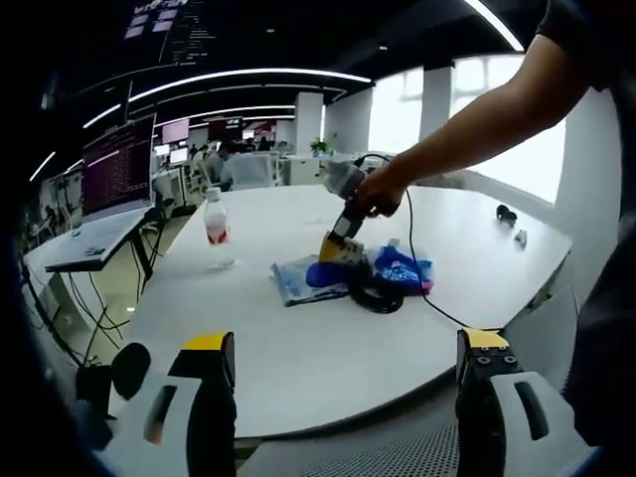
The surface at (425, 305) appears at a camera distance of 36.3 centimetres.
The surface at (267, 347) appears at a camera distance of 26.5 centimetres.
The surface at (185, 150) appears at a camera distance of 244.0 centimetres.
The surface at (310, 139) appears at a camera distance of 532.0 centimetres.
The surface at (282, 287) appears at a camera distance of 37.4 centimetres.
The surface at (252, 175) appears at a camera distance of 210.6 centimetres.
